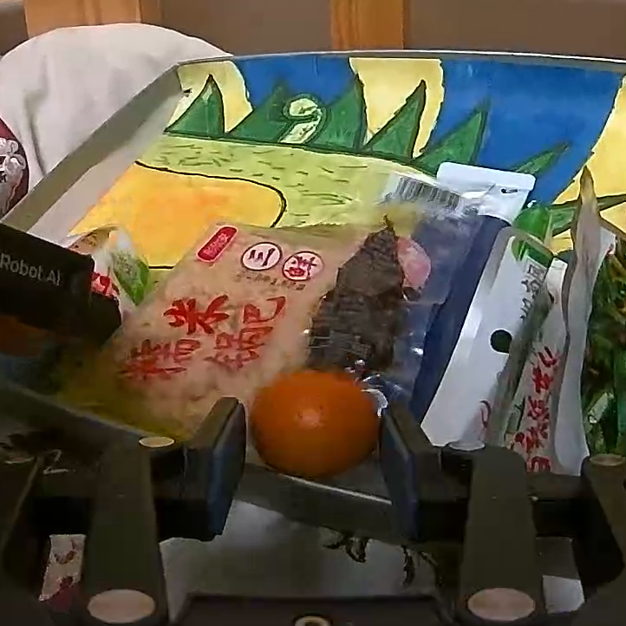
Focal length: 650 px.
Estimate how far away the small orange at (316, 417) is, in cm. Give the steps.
Actual size: about 2.5 cm
Edge pixels: (316, 368), (316, 479)
Size in the image = 479 - 368 = 111 px
Depth = focal length * actual size / size in the image = 650 * 2.5 / 111 = 14.6 cm
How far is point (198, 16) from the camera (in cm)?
42.0
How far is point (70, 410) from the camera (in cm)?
19.7
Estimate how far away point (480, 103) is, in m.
0.329
